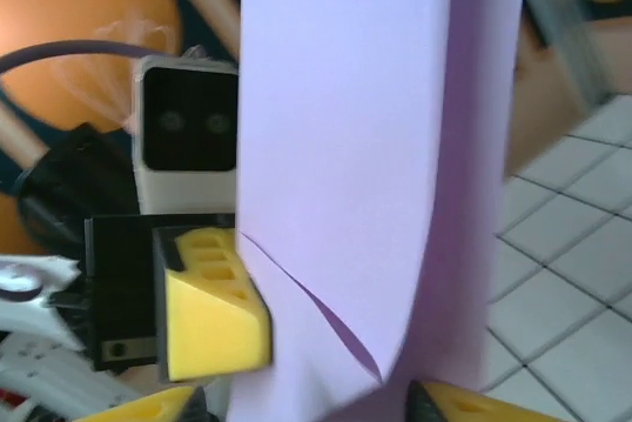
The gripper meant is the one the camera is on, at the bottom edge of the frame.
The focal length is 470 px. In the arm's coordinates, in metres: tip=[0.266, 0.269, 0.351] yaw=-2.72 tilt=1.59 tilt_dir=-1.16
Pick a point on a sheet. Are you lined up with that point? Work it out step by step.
Sheet: at (344, 127)
Where the gripper would land, going straight down: below the picture
Error right in the picture ≈ 0.036 m
Error up in the picture ≈ 0.017 m
Picture right, in the arm's axes = (cos(yaw), sin(yaw)) = (cos(-2.72), sin(-2.72)) = (-0.912, -0.409)
Picture up, in the arm's axes = (-sin(yaw), cos(yaw)) = (0.409, -0.912)
Move = error right * picture right + error up * picture up = 0.036 * (-0.912, -0.409) + 0.017 * (0.409, -0.912) = (-0.026, -0.030) m
Target = tip + move = (0.266, 0.269) + (-0.026, -0.030) = (0.240, 0.239) m
Length of the move = sqrt((-0.026)^2 + (-0.030)^2) = 0.040 m
Lined up (within 0.02 m)? 0.040 >= 0.02, so no
